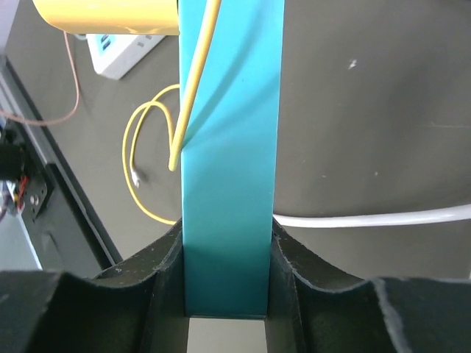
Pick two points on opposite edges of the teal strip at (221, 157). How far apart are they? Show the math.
Real span: about 3.0 cm
Endpoints: (182, 155), (274, 160)
Span in the image = sqrt((274 - 182)^2 + (160 - 155)^2) = 92 px
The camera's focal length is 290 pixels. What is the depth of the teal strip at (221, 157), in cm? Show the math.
Depth = focal length * real span / span in the image = 290 * 3.0 / 92 = 9.5 cm
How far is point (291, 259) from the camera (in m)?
0.088
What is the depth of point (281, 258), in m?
0.090
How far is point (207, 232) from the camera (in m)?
0.099
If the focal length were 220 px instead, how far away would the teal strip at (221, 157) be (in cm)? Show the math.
Depth = focal length * real span / span in the image = 220 * 3.0 / 92 = 7.2 cm
